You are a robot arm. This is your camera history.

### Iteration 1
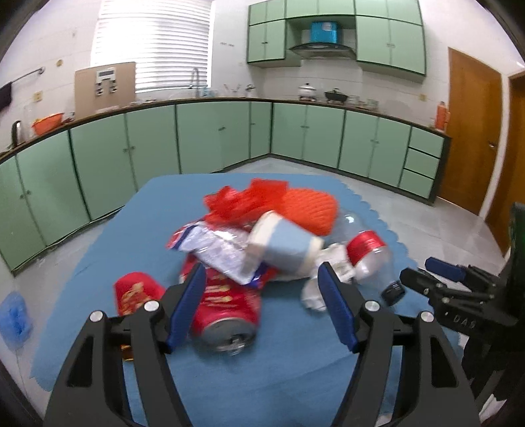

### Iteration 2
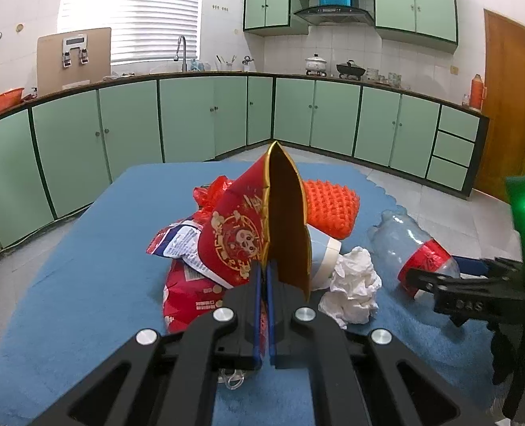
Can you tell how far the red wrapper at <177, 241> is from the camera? 21.1 centimetres
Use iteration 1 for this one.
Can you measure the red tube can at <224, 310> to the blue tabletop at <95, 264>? 24.9 centimetres
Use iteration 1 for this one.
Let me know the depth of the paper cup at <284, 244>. 21.1 centimetres
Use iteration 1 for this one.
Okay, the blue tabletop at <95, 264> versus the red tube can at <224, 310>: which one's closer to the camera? The red tube can
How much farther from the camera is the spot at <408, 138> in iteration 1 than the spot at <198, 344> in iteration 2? 148.2 centimetres
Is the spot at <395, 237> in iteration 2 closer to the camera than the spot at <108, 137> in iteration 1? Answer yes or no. Yes
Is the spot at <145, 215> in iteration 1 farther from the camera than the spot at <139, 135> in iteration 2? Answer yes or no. No
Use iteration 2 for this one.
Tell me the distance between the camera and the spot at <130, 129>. 133.0 centimetres
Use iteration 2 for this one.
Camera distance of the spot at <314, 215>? 25.2 centimetres
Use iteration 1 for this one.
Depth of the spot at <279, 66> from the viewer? 241.3 centimetres
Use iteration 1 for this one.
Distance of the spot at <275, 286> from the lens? 23.7 centimetres
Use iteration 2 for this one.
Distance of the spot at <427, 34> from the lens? 130.4 centimetres
